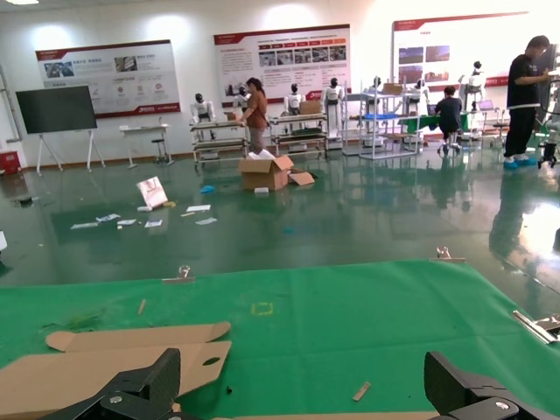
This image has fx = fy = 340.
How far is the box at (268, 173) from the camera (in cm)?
437.6
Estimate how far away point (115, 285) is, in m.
0.759
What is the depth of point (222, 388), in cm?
45.5
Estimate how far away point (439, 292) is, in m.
0.633
